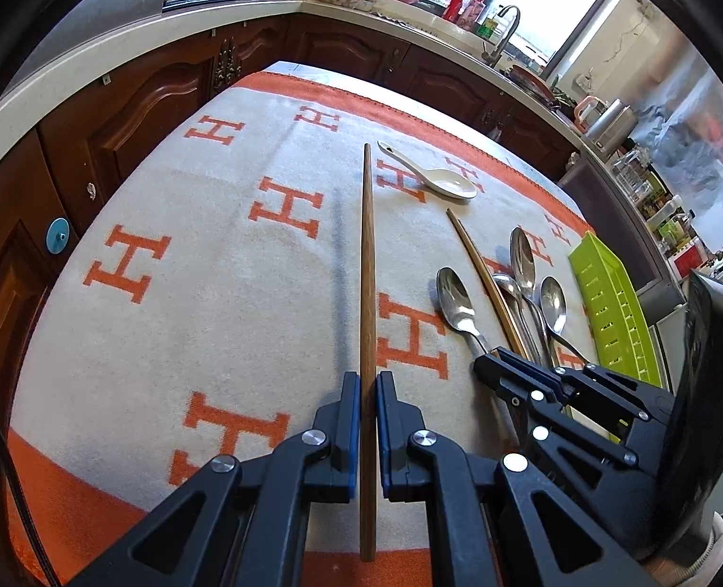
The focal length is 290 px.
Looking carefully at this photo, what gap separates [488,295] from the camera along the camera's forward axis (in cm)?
21.1

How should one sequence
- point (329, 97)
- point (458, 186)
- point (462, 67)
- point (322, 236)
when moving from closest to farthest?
point (322, 236)
point (458, 186)
point (329, 97)
point (462, 67)

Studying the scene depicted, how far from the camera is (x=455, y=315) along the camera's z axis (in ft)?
0.595

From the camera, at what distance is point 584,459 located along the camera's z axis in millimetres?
79

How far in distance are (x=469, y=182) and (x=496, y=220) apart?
0.161 feet

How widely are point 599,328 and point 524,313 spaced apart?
5.37 inches

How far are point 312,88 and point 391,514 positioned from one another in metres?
0.431

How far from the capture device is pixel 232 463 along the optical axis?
0.207 feet

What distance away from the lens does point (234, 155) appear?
19.6 cm

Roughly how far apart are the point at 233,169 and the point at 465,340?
0.669ft

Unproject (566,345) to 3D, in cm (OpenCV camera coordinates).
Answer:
(17.7, 4.3, 20.3)

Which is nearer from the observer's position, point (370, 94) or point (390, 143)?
point (390, 143)

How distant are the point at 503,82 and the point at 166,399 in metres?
1.082

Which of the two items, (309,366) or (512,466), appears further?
(309,366)

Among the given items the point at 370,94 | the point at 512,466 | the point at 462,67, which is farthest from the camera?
the point at 462,67

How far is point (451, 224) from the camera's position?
241 millimetres

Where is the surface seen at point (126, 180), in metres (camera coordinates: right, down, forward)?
(-0.173, -0.086, 0.151)

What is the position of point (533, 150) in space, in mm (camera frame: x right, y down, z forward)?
(650, -552, 871)

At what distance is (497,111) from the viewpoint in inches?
30.58

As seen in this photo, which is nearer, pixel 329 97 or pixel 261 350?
pixel 261 350

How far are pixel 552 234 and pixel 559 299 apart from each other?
14.2cm

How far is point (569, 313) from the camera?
0.823ft

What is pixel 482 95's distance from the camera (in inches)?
29.07
